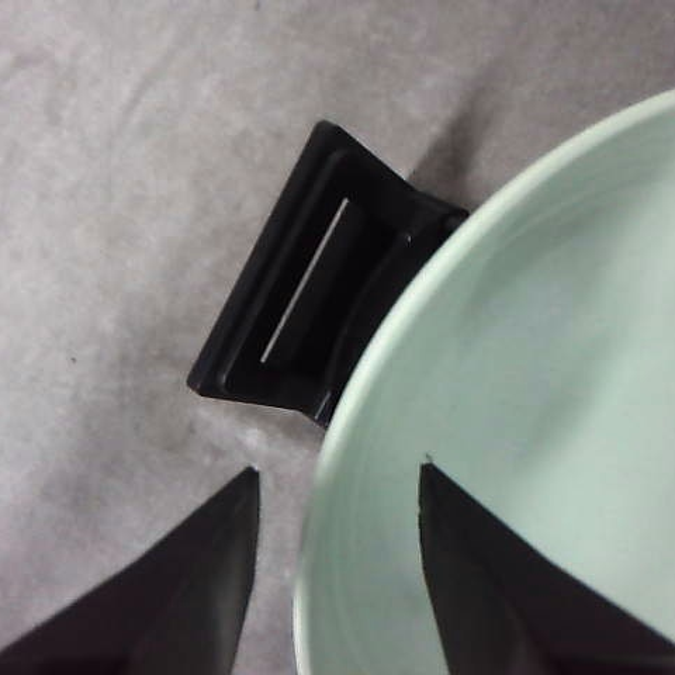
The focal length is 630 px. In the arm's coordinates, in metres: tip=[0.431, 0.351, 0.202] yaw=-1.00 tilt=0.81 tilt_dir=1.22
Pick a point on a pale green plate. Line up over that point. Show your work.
Pale green plate: pixel (575, 357)
Where the gripper would land: (341, 487)
Offset right in the picture ~ 0.035 m
Offset up in the picture ~ 0.034 m
Picture right, in the arm's axes = (cos(yaw), sin(yaw)) = (cos(-1.00), sin(-1.00)) = (0.540, -0.841)
Picture up, in the arm's axes = (-sin(yaw), cos(yaw)) = (0.841, 0.540)
Move = offset right * picture right + offset up * picture up = 0.035 * (0.540, -0.841) + 0.034 * (0.841, 0.540) = (0.047, -0.011) m
New position = tip + move = (0.431, 0.351) + (0.047, -0.011) = (0.478, 0.340) m
Distance to move = sqrt(0.047**2 + (-0.011)**2) = 0.048 m
Already lined up (within 0.02 m)? 0.048 >= 0.02, so no
